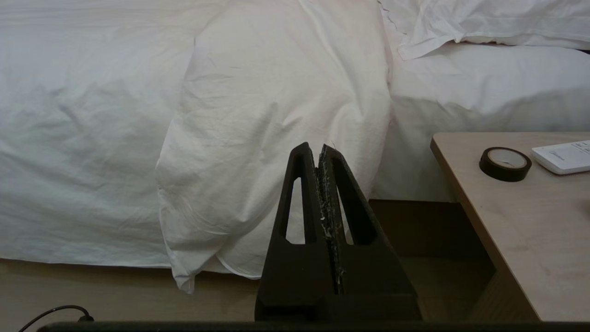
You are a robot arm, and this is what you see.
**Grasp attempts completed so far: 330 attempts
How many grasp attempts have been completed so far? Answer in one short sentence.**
330 grasp attempts have been completed so far.

**Range to the tape roll at (504, 163)? No need to be exact. Write numbers in words.**
Thirty-eight centimetres.

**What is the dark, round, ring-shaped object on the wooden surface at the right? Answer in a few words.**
A roll of tape

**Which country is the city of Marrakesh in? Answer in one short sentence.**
Marrakesh is in Morocco.

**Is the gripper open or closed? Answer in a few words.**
The gripper is closed.

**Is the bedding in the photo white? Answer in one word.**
Yes

